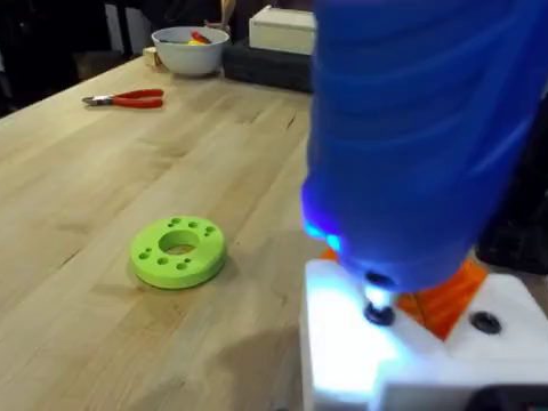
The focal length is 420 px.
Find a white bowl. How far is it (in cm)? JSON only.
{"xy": [190, 48], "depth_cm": 78.1}
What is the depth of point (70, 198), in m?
0.482
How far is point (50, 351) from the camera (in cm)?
31.7
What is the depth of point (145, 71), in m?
0.866
